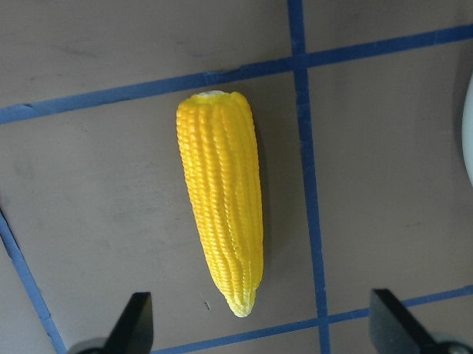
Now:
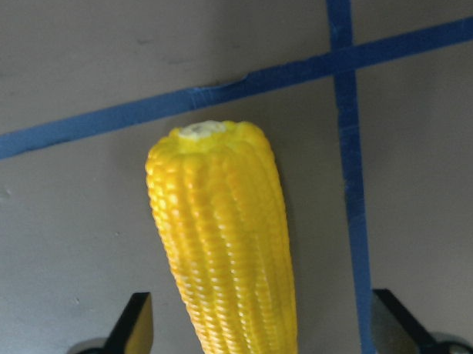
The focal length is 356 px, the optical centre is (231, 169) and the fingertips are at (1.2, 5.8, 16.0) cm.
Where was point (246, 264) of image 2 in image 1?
[230, 172]
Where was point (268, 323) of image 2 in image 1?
[242, 215]
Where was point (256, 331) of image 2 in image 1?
[234, 219]
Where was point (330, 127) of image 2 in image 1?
[291, 104]
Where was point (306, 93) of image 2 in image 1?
[276, 81]
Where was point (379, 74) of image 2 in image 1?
[322, 72]
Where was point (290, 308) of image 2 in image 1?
[257, 212]
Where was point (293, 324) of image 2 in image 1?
[259, 224]
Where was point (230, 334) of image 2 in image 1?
[219, 220]
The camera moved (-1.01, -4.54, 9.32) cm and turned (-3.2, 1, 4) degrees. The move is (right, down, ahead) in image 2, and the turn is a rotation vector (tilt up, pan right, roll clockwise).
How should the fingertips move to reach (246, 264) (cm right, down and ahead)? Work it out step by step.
Same point in image 1: (230, 172)
Lens distortion: small
With the camera's turn undone = (230, 172) rotated by (3.2, -1, -4) degrees = (223, 152)
Disparity in y = 152 - 264 = -112 px
Pixels from centre = 152 - 169 = -17 px
Depth = (focal length · move down - pixels from centre · move ahead) / disparity = (356 · (-4.54) - (-17) · 9.32) / (-112) = (-1616.24 - (-158.44)) / (-112) = -1457.8 / (-112) = 13.0 cm
Right of the camera = (x - centre x) · depth / focal length = (246 - 231) · 13.0 / 356 = 0.5 cm
Down from the camera = (y - centre y) · depth / focal length = (264 - 169) · 13.0 / 356 = 3.5 cm
Offset = (right, down, depth) - fingertips = (0.5, 3.5, 13.0) - (1.2, 5.8, 16.0) = (-0.7, -2.3, -3.0) cm
Is that point where the fingertips would close? no
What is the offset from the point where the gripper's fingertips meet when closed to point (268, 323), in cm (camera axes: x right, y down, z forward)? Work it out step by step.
Same point in image 1: (242, 215)
Lens distortion: small
With the camera's turn undone = (242, 215) rotated by (3.2, -1, -4) degrees = (238, 194)
Disparity in y = 194 - 323 = -129 px
Pixels from centre = 194 - 169 = 25 px
Depth = (focal length · move down - pixels from centre · move ahead) / disparity = (356 · (-4.54) - 25 · 9.32) / (-129) = (-1616.24 - 233) / (-129) = -1849.24 / (-129) = 14.3 cm
Right of the camera = (x - centre x) · depth / focal length = (268 - 231) · 14.3 / 356 = 1.5 cm
Down from the camera = (y - centre y) · depth / focal length = (323 - 169) · 14.3 / 356 = 6.2 cm
Offset = (right, down, depth) - fingertips = (1.5, 6.2, 14.3) - (1.2, 5.8, 16.0) = (0.3, 0.4, -1.7) cm
Is that point where the fingertips would close? yes
